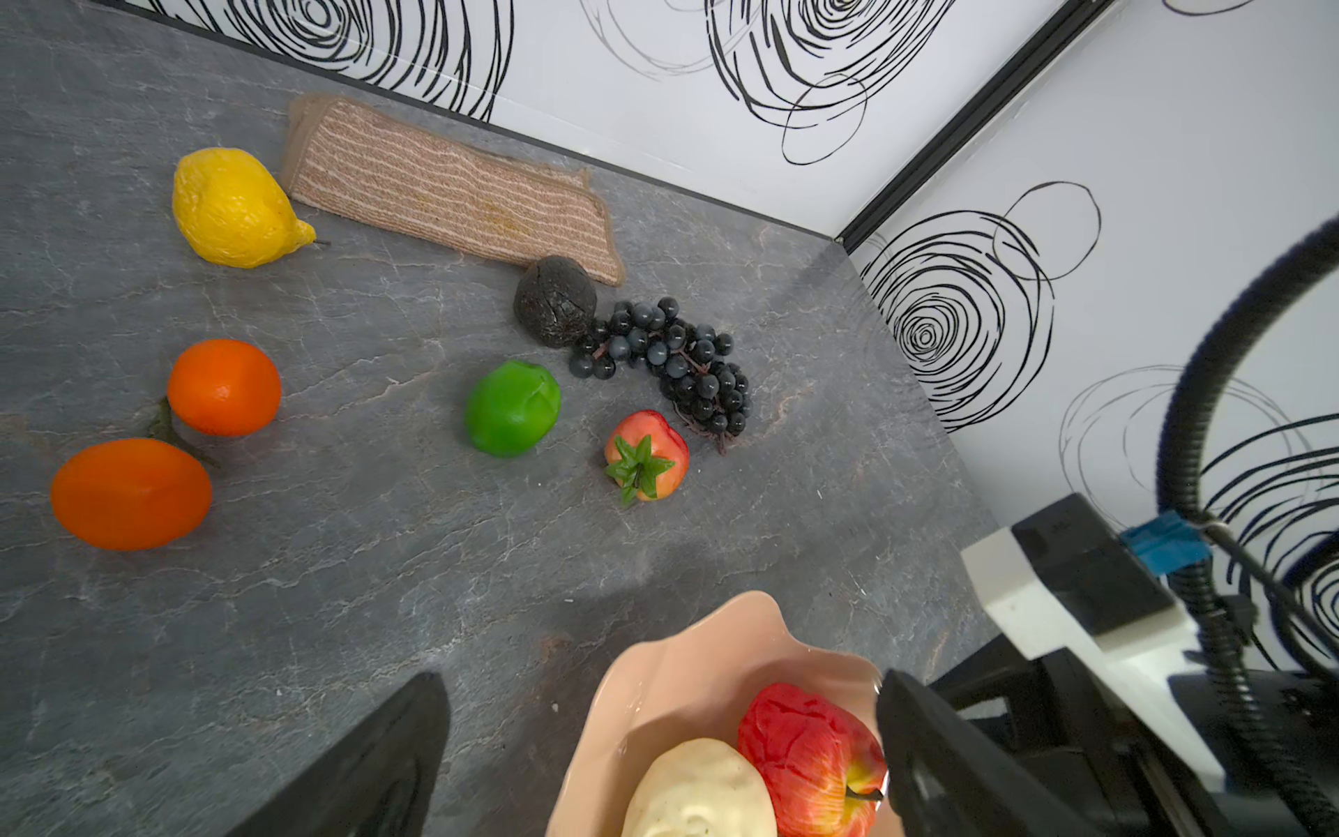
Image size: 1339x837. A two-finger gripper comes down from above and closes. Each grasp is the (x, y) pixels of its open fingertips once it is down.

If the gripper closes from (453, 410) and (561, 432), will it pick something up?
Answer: Yes

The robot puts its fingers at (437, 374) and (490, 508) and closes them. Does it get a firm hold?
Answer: No

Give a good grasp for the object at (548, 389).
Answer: [[486, 361], [530, 483]]

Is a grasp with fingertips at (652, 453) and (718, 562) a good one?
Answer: No

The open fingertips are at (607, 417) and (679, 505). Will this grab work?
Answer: Yes

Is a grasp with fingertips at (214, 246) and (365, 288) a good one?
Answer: No

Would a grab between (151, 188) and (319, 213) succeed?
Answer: Yes

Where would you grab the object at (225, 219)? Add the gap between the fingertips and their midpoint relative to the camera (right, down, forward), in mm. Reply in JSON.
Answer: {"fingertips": [[129, 189], [334, 250]], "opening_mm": 87, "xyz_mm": [-237, -106, 261]}

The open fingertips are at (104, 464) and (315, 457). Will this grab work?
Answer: No

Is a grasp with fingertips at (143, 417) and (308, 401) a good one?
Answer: Yes

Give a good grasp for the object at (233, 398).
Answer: [[142, 422], [308, 395]]

